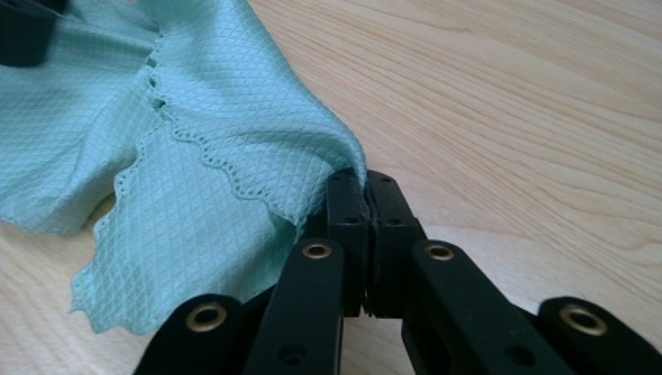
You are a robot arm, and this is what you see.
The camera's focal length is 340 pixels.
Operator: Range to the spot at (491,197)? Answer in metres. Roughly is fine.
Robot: About 0.13 metres from the camera.
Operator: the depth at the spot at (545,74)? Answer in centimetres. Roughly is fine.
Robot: Roughly 16 centimetres.
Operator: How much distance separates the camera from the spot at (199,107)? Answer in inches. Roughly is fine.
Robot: I'd estimate 4 inches.
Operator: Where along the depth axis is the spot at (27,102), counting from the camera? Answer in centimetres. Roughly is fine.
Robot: I'd estimate 11 centimetres.
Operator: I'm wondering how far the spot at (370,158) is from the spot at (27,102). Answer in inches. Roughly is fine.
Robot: It comes to 5 inches.
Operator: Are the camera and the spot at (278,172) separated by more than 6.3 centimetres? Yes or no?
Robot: yes
